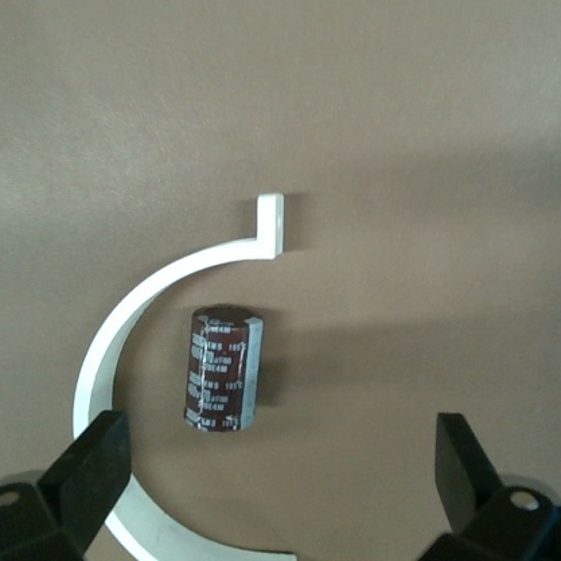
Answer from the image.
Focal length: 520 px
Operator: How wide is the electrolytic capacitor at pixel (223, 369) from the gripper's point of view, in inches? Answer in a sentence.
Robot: The electrolytic capacitor at pixel (223, 369) measures 1.1 in across.
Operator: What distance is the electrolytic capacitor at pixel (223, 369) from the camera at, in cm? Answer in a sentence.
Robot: The estimated depth of the electrolytic capacitor at pixel (223, 369) from the camera is 20.7 cm.
